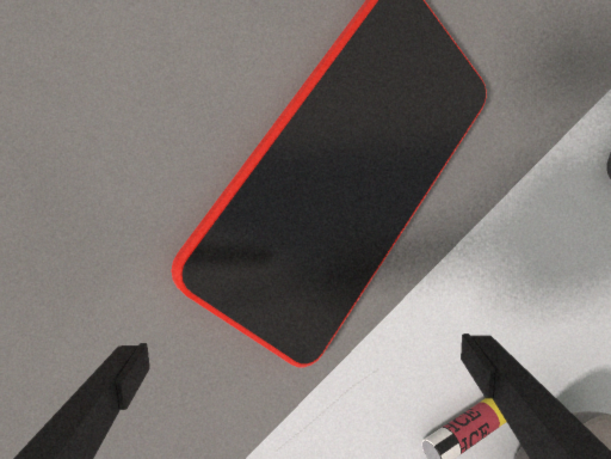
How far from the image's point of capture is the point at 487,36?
0.226 m

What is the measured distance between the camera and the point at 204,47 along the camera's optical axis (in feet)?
0.549

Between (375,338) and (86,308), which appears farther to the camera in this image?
(375,338)

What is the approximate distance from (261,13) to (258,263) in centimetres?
8.9

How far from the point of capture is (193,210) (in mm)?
173

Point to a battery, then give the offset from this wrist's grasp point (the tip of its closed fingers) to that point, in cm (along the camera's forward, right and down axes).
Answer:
(463,432), offset (10.1, 7.5, 6.4)

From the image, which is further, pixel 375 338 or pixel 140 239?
pixel 375 338

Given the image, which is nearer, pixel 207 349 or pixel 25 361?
pixel 25 361

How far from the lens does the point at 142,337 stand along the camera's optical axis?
17.0 centimetres

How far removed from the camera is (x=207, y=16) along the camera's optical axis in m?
0.166

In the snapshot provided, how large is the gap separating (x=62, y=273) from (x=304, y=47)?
0.115 metres

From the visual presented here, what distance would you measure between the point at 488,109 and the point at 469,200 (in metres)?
0.043

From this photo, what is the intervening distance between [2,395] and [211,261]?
0.075 meters

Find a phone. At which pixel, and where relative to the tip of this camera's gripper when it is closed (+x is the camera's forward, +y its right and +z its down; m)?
(334, 182), offset (0.054, 0.011, -0.051)

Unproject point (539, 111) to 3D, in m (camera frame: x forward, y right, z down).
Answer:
(0.249, 0.118, -0.059)

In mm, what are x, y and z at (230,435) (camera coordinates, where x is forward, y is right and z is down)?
(191, -29, 79)

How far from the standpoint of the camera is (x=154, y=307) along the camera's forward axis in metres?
0.171

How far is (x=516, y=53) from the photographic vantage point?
23.6cm

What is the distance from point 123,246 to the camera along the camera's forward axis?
16.3 cm
